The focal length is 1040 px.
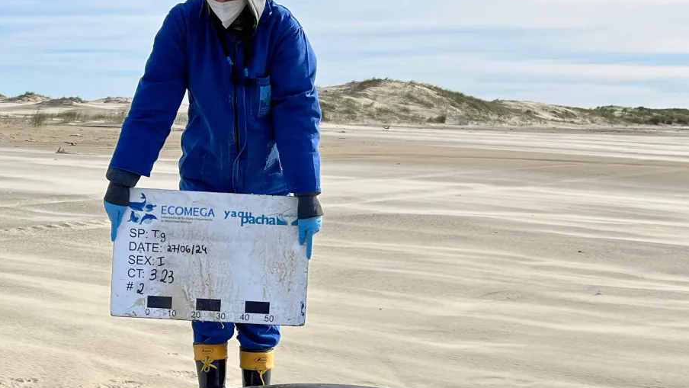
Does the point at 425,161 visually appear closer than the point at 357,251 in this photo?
No

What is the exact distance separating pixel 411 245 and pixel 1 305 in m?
4.11

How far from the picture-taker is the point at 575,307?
7149 mm

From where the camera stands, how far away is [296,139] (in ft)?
14.3

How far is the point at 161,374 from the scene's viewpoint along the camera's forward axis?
532cm

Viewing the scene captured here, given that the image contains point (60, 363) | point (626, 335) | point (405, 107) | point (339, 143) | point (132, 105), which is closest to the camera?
point (132, 105)

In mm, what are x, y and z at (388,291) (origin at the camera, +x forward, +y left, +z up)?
(7535, -310, -702)

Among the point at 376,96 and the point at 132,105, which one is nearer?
the point at 132,105

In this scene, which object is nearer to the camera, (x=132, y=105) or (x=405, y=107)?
(x=132, y=105)

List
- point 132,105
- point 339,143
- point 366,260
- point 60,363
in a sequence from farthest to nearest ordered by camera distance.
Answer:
point 339,143 > point 366,260 > point 60,363 > point 132,105

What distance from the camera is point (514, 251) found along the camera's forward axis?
930cm

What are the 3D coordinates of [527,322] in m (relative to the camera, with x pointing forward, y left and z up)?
(6.71, -1.14, -0.81)

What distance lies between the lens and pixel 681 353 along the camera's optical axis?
6059 mm

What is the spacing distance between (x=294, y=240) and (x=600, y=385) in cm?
198

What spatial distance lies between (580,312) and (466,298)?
0.78 meters

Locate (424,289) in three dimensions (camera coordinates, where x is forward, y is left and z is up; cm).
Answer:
(763, -57, -69)

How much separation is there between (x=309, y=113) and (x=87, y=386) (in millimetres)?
1773

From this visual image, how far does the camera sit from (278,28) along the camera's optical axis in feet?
14.4

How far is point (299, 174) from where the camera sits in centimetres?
434

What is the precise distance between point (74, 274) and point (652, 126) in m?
47.9

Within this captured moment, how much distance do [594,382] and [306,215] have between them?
2.02 meters

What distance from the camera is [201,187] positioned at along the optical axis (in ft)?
15.1

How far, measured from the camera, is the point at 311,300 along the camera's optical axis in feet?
23.6
